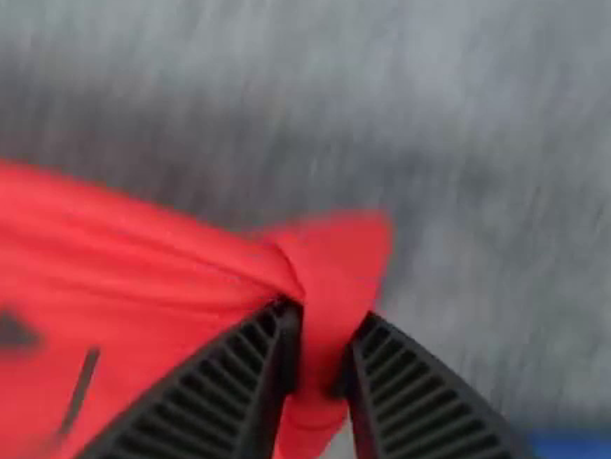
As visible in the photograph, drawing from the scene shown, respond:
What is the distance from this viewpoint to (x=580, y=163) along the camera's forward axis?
277 mm

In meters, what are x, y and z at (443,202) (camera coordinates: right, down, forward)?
(0.060, -0.011, 0.269)

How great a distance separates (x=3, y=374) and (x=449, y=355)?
166 mm

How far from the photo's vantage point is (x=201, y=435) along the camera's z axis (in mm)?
95

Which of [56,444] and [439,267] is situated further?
[439,267]

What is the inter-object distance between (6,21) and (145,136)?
0.230ft

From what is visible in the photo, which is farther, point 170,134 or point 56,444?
point 170,134

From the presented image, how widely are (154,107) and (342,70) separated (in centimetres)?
8.0

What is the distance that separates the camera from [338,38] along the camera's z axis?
0.898 feet

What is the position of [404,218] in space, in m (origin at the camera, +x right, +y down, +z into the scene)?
(0.042, -0.005, 0.267)

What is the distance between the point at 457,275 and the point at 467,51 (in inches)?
4.00

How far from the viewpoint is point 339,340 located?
129mm

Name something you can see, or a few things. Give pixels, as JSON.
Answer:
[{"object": "red shirt", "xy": [73, 267]}]

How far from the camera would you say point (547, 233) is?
10.73 inches

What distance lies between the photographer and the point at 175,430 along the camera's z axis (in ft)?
0.304

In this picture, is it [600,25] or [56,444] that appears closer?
[56,444]

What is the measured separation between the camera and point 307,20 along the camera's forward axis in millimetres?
274

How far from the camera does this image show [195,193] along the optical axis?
26.1 cm
